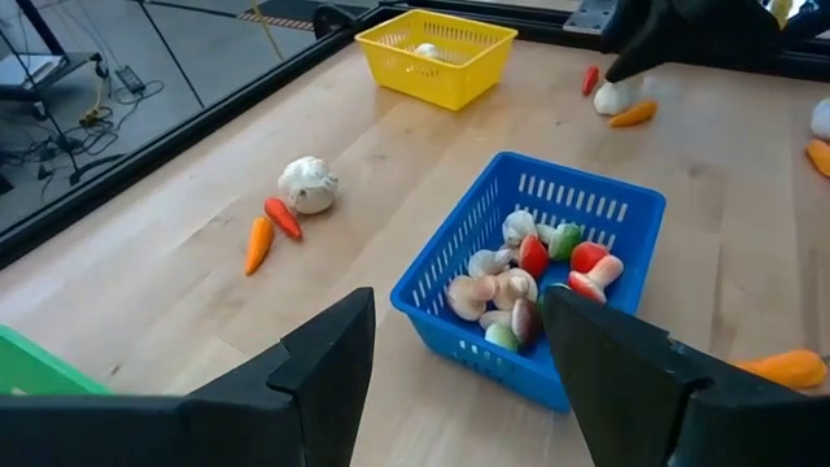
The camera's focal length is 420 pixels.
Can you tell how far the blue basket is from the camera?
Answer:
11.0 inches
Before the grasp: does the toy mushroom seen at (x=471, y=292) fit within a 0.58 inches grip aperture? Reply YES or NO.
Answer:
NO
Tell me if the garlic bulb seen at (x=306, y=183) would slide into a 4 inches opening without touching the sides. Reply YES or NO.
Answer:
YES
